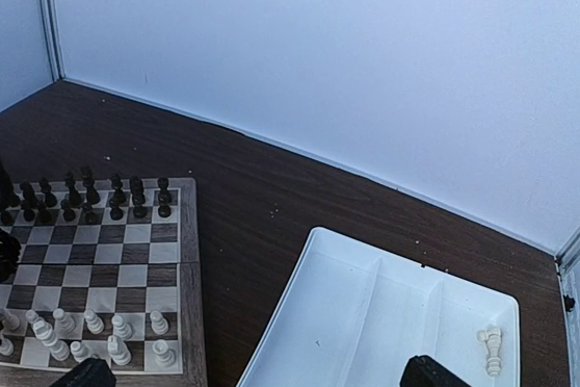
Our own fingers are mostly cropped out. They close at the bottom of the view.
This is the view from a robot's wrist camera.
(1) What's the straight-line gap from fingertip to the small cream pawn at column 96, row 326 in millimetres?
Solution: 252 mm
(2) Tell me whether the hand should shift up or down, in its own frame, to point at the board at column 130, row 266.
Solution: down
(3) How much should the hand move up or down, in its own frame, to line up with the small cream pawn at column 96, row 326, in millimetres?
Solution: down: 138 mm
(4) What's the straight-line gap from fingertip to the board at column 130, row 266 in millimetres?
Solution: 290 mm
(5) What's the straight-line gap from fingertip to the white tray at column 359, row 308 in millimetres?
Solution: 299 mm
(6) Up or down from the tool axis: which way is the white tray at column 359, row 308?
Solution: down
